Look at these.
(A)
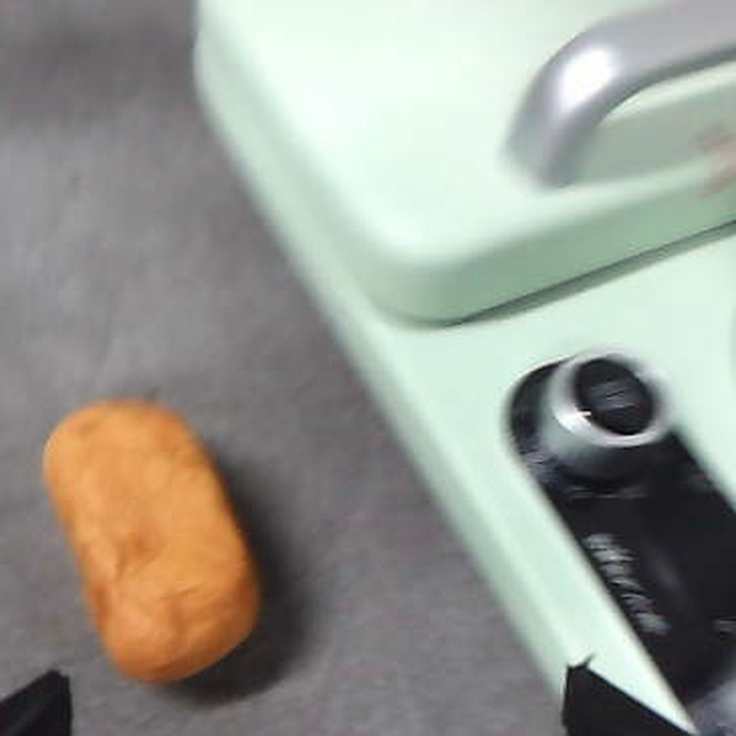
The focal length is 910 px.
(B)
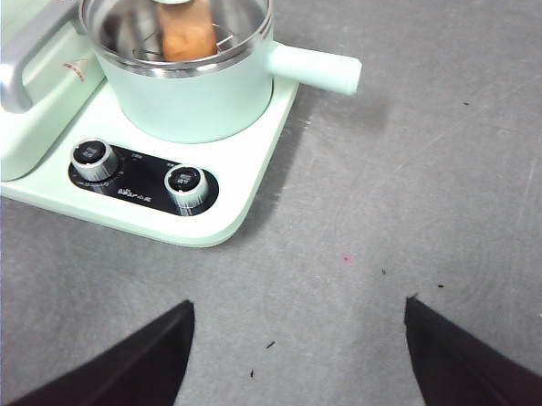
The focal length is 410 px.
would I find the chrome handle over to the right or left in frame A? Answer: right
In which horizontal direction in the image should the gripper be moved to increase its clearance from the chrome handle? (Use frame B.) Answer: right
